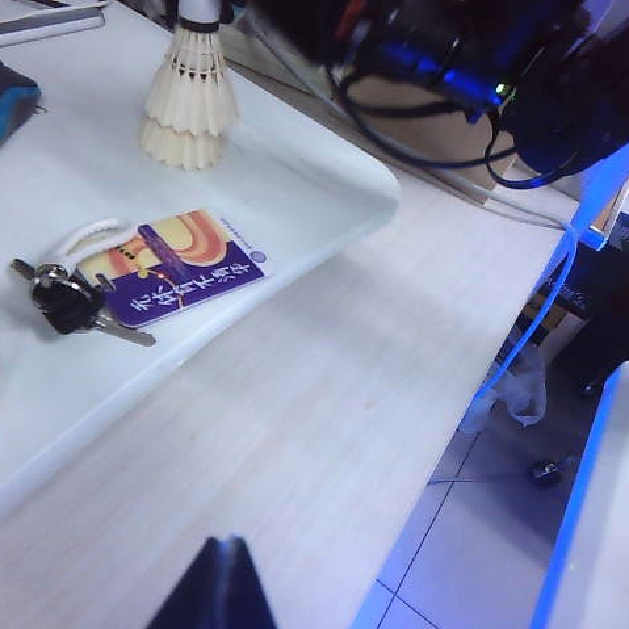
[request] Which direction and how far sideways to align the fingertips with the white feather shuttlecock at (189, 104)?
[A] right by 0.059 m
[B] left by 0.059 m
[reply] [B]
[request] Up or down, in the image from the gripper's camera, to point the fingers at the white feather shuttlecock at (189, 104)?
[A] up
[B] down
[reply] [A]
